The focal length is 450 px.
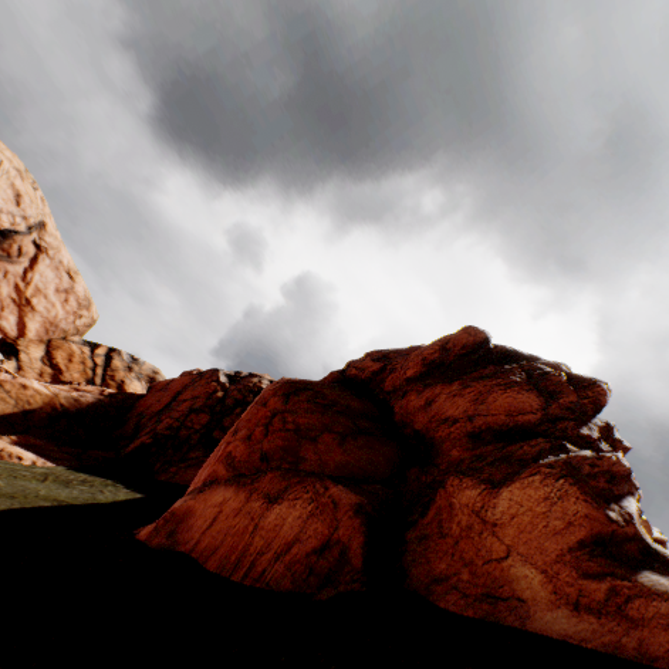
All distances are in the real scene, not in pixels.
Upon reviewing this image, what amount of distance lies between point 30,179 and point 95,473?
49.3 meters

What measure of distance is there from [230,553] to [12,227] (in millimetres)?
55163

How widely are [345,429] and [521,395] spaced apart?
4.53m

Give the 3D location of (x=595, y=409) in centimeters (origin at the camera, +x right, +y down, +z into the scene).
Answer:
(599, 179, 1095)

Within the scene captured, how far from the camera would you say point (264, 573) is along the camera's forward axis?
9.63m

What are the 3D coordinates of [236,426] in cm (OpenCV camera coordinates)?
(-311, 295, 1398)

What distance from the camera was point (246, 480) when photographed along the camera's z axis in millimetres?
11123

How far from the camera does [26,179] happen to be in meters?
53.6

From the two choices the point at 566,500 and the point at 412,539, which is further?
the point at 412,539

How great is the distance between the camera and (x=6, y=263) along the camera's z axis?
164ft

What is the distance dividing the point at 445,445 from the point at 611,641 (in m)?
5.29

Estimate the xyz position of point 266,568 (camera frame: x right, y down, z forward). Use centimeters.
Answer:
(-151, 520, 966)

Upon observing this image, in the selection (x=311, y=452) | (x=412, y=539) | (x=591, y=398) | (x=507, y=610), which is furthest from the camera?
(x=311, y=452)

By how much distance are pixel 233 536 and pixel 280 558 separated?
133cm

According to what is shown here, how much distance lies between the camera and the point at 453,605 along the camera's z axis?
7.64 meters

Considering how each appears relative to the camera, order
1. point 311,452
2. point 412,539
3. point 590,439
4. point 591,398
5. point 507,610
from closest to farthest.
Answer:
1. point 507,610
2. point 412,539
3. point 590,439
4. point 591,398
5. point 311,452

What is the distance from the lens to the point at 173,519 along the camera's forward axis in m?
11.4

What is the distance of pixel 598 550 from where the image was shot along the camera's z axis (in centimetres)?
679

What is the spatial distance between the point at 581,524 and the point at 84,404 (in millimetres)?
32385

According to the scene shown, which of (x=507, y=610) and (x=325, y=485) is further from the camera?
(x=325, y=485)

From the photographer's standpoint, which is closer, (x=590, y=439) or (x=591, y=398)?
(x=590, y=439)

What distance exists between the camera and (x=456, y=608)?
7.57 meters

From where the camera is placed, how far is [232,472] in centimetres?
1251
